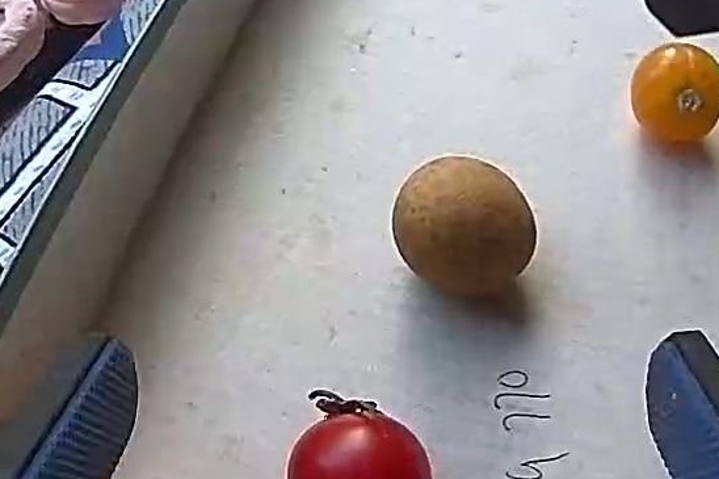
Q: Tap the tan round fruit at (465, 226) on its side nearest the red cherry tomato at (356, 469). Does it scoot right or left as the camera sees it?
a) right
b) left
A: a) right
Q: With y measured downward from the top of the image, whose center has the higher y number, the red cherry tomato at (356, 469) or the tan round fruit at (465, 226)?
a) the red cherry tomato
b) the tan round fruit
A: a) the red cherry tomato
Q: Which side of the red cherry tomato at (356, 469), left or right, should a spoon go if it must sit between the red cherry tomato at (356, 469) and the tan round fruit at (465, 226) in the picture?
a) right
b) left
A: a) right
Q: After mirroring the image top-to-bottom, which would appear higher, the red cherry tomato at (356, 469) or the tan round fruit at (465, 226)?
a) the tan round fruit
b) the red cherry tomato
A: b) the red cherry tomato
